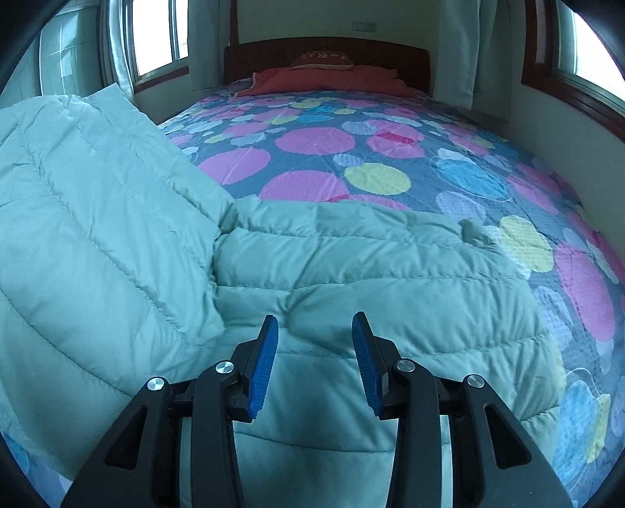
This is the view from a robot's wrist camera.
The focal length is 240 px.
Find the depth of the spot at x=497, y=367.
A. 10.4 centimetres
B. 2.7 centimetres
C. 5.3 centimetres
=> A
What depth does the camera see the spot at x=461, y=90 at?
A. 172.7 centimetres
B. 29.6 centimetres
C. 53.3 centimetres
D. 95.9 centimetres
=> C
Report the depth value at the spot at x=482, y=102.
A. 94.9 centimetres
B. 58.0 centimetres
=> B
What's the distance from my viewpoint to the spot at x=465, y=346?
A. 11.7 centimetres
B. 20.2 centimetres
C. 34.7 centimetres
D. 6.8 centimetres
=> A
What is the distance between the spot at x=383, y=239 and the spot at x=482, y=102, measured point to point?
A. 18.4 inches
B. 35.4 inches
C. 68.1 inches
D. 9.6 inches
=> B
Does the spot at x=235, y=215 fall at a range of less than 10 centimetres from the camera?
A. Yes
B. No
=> B
